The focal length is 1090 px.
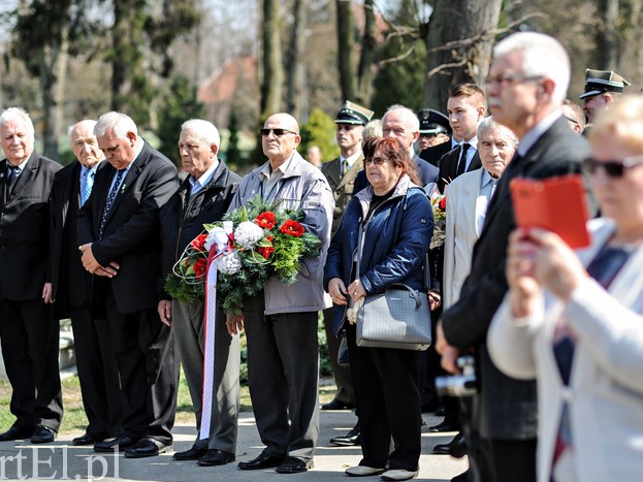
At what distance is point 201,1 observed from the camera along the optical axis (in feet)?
108

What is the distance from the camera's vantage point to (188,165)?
7690 millimetres

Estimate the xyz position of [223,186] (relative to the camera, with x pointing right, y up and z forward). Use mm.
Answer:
(-697, 389, 7732)

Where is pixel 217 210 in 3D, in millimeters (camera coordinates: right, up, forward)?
(-735, 218, 7675)

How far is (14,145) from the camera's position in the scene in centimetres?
872

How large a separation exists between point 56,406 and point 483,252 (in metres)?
5.57

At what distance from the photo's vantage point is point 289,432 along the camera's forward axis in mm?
7381

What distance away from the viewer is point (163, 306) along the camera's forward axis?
7.78 meters

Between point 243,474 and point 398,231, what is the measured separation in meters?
1.90

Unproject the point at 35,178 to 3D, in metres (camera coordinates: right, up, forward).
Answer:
(-2.31, 0.51, 8.83)

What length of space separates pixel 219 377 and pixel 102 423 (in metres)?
1.25

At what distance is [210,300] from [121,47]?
2493 cm

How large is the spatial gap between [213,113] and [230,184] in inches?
2139

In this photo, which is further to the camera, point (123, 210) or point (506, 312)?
point (123, 210)

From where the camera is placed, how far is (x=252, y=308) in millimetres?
7285

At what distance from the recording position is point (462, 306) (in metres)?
3.77

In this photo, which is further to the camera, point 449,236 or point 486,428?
point 449,236

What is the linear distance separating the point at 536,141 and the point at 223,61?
58.0 meters

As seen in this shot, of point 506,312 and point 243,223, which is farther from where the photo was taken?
point 243,223

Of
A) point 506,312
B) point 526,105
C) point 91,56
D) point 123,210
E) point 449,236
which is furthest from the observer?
point 91,56

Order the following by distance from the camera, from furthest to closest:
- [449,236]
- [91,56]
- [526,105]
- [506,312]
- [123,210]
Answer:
[91,56] > [123,210] > [449,236] > [526,105] > [506,312]

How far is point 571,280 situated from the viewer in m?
2.73

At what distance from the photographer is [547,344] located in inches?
119
